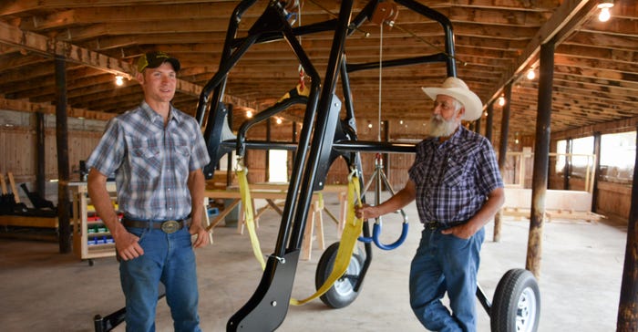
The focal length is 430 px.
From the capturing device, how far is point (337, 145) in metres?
2.38

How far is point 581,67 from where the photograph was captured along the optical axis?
300 inches

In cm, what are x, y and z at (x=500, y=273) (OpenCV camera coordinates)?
(241, 142, 564)

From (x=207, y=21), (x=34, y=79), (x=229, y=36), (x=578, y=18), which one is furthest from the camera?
(x=34, y=79)

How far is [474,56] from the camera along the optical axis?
23.3ft

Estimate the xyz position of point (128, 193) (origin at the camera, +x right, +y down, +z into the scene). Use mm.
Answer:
(-969, 141, 2162)

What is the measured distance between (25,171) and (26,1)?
754 cm

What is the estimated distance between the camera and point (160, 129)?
221 cm

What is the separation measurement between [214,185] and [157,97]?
695 cm

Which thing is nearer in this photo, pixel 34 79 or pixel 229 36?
pixel 229 36

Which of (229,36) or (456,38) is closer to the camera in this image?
(229,36)

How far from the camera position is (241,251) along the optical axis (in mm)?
6629

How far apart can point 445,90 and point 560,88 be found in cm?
907

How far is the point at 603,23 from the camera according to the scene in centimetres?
519

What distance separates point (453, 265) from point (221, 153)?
59.7 inches

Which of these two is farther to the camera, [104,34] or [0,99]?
[0,99]

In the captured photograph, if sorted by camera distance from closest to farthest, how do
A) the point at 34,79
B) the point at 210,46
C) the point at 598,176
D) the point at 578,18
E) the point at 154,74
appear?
the point at 154,74
the point at 578,18
the point at 210,46
the point at 34,79
the point at 598,176

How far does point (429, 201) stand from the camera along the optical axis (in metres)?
2.44

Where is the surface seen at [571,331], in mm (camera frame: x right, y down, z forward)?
(2168, 1418, 3650)

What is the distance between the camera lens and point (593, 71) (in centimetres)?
761

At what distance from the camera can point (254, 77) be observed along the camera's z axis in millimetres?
10062

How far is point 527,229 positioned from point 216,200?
24.9 ft

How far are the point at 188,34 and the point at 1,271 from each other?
412 centimetres
